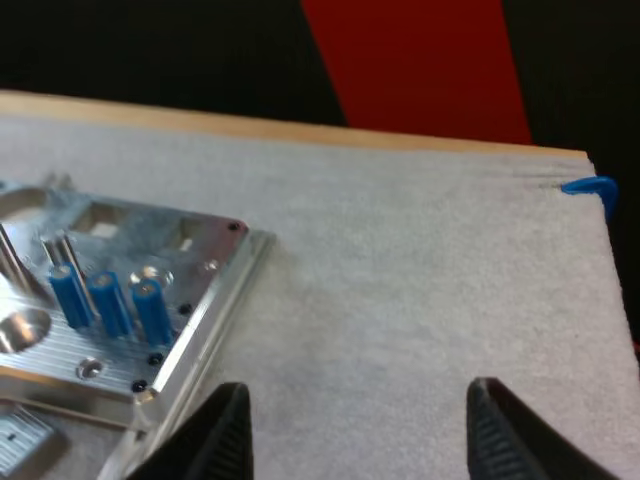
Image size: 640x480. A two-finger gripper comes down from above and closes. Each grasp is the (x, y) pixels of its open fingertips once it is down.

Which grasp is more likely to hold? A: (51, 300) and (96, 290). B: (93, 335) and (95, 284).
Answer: A

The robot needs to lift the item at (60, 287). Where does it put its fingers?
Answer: [[60, 319], [89, 287]]

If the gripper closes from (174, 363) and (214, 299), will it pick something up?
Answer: No

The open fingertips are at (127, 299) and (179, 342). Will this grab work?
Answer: No

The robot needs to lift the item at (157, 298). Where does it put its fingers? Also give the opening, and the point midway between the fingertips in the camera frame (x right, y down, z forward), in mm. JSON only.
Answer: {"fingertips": [[131, 344], [175, 296]], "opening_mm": 47, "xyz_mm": [-117, 47, 413]}

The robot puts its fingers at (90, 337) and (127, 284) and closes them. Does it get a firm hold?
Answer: Yes

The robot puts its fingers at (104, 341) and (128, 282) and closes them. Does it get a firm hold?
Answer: Yes

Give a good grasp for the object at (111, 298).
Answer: [[96, 330], [131, 292]]

